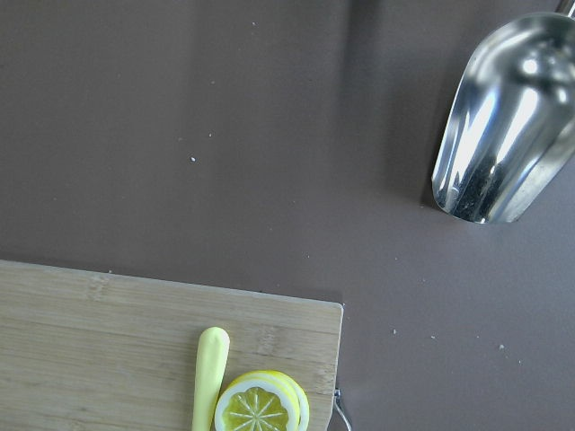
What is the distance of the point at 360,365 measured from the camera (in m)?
0.319

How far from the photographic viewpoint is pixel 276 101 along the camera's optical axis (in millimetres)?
330

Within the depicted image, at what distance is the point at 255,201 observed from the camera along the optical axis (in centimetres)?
32.8

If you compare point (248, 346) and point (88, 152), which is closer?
point (248, 346)

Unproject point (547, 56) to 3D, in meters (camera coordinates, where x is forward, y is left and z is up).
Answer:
(0.293, -0.183, 0.112)

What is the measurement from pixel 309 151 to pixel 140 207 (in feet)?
0.466

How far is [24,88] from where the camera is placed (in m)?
0.340

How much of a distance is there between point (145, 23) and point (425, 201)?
0.872ft

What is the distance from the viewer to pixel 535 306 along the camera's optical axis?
0.316 meters

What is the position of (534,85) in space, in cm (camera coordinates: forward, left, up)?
(29.7, -17.6, 9.2)

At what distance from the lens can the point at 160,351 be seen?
0.309m

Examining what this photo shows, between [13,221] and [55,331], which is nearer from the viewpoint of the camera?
[55,331]

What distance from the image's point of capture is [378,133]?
12.82 inches

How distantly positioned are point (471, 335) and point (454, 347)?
0.053ft

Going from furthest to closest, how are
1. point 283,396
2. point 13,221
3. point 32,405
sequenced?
point 13,221
point 32,405
point 283,396

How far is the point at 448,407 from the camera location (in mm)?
315

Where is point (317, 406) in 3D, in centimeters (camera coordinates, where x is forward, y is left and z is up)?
(30.4, -2.1, -14.1)

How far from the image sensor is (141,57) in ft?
1.105

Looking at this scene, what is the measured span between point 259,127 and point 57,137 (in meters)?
0.165

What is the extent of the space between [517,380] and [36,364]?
0.364 m

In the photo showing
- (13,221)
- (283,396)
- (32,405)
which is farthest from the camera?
(13,221)

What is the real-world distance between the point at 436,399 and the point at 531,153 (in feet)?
0.639

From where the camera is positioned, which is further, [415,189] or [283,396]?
[415,189]
